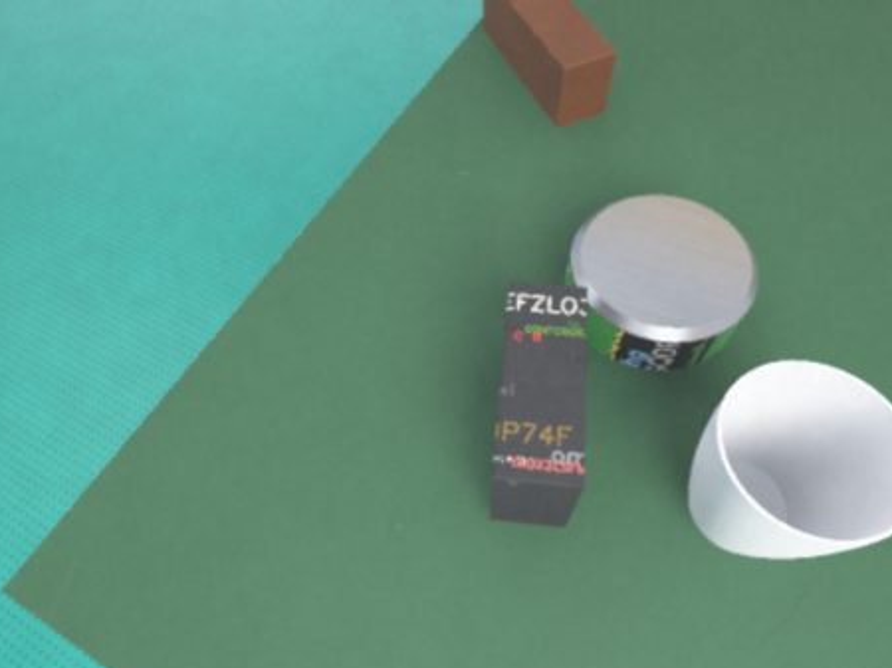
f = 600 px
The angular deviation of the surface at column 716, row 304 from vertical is 90°.
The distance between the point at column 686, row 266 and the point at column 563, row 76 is 140 millimeters.
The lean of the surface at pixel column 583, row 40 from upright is 90°.
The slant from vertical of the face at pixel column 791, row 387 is 4°.
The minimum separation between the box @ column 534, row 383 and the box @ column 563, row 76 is 159 millimeters.
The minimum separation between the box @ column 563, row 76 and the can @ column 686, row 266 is 90 millimeters.
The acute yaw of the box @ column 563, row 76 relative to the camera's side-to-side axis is 68°.
